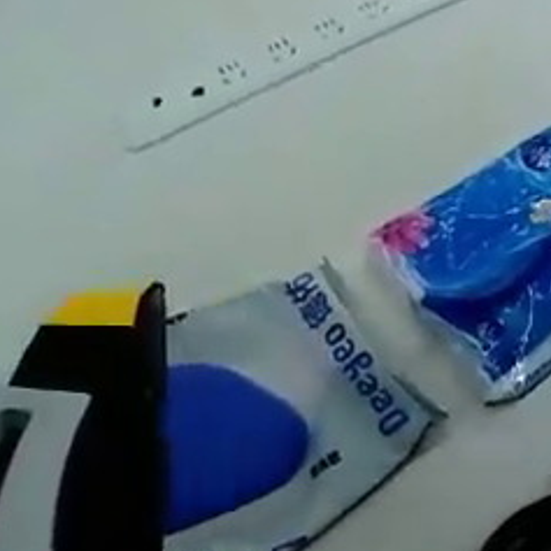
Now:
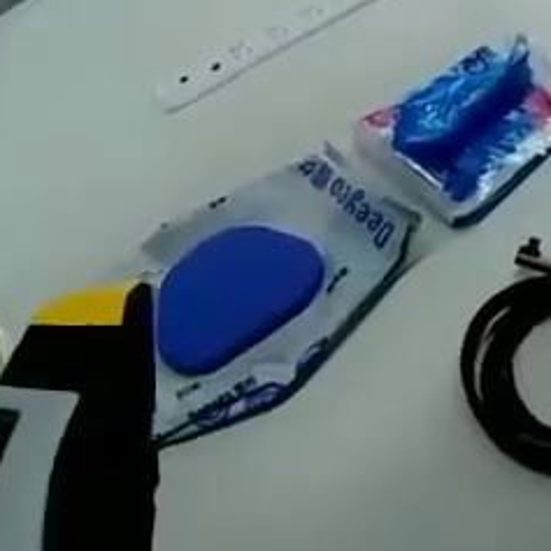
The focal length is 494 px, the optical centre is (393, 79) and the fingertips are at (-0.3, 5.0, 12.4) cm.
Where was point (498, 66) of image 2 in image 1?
out of view
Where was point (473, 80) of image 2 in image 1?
[535, 182]
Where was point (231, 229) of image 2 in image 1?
[193, 365]
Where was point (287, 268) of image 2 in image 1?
[261, 434]
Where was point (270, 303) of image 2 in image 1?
[239, 472]
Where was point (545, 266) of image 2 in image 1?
out of view
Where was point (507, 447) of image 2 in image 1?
out of view
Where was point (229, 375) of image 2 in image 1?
[185, 544]
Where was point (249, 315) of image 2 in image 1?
[213, 480]
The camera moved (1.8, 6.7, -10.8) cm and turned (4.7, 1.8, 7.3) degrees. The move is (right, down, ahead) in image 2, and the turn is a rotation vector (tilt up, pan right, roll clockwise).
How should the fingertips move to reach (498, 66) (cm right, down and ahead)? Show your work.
In image 1: out of view, so can't triangulate
Estimated depth ≈ 34.9 cm
Right of the camera ≈ 7.6 cm
Down from the camera ≈ -1.0 cm
From the fingertips = (right, down, depth) − fingertips = (7.6, -1.0, 34.9) − (-0.3, 5.0, 12.4) = (7.9, -6.0, 22.5) cm
Is that point where the fingertips would close? no
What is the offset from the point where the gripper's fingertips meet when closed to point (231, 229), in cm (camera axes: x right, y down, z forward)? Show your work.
In image 1: (193, 365)
Lens distortion: too large to triangulate
Estimated depth ≈ 28.1 cm
Right of the camera ≈ -9.9 cm
Down from the camera ≈ 9.1 cm
From the fingertips = (right, down, depth) − fingertips = (-9.9, 9.1, 28.1) − (-0.3, 5.0, 12.4) = (-9.6, 4.1, 15.7) cm
Is that point where the fingertips would close? no
